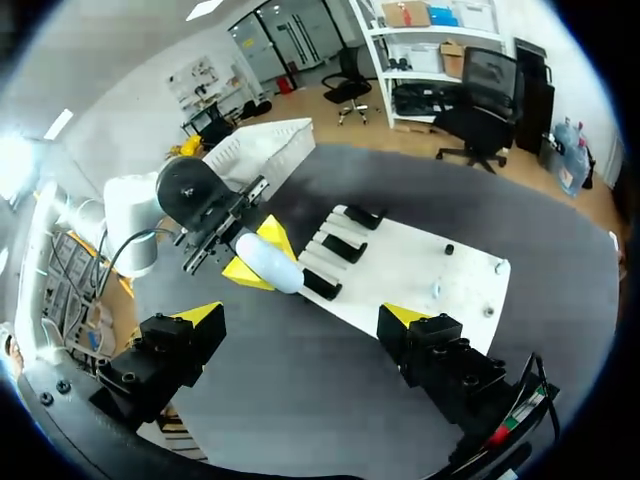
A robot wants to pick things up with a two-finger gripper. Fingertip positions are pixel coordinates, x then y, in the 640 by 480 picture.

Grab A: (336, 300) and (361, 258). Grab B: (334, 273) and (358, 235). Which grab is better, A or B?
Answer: B

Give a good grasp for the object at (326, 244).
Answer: [[338, 265], [354, 241]]

